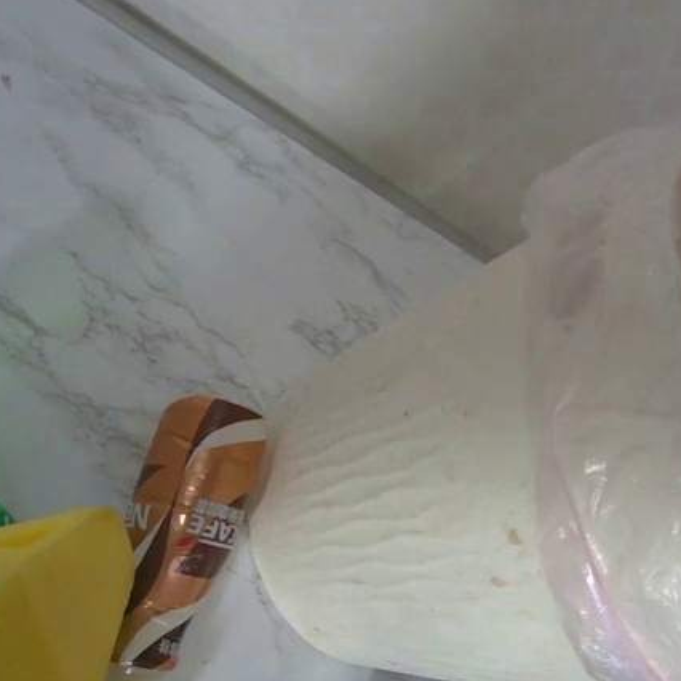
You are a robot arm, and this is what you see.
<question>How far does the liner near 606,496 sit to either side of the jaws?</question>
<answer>Right by 6.0 cm</answer>
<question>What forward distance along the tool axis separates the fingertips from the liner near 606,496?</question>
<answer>8.4 cm</answer>
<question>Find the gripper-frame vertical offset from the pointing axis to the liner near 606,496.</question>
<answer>Down by 6.7 cm</answer>
